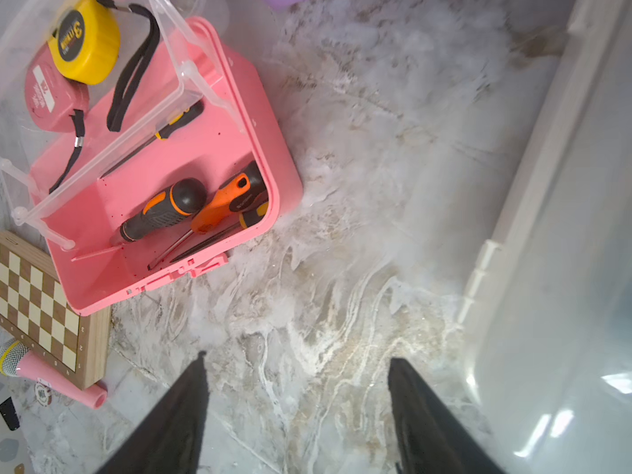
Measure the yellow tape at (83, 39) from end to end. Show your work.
Actual size ~ 6.3 cm
Endpoints: (65, 77), (113, 4)
Size in pixels = sqrt((113 - 65)**2 + (77 - 4)**2) = 87 px
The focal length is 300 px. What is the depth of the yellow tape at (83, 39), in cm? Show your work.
Depth = focal length * actual size / size in pixels = 300 * 6.3 / 87 = 21.7 cm
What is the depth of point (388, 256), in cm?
25.0
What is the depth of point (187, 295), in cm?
34.2
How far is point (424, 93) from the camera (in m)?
0.23
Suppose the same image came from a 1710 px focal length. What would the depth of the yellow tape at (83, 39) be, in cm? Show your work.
Depth = focal length * actual size / size in pixels = 1710 * 6.3 / 87 = 123.8 cm
